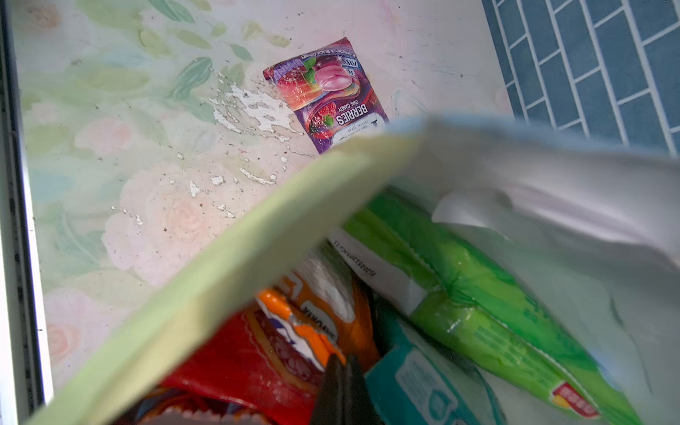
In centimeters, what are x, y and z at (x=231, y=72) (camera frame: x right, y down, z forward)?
(-13.1, -15.7, 31.2)

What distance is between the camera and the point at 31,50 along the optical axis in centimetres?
23.9

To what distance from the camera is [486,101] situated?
52.3 centimetres

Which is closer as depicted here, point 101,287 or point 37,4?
point 101,287

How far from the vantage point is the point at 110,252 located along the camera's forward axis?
0.235 metres

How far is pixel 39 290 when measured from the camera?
0.212 metres

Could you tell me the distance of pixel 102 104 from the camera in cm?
25.4

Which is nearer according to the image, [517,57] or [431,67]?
[431,67]

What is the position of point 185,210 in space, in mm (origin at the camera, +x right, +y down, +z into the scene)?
(-160, -1, 264)

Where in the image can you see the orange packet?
[323, 309]

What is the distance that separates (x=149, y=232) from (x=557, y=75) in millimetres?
706

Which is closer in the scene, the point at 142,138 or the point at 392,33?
the point at 142,138

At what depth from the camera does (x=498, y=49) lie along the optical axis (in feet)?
1.950

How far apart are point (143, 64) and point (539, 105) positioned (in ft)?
2.200

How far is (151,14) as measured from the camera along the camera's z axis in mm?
287

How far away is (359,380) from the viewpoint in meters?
0.077

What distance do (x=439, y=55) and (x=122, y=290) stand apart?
57.2cm

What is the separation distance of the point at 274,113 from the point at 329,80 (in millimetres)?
99
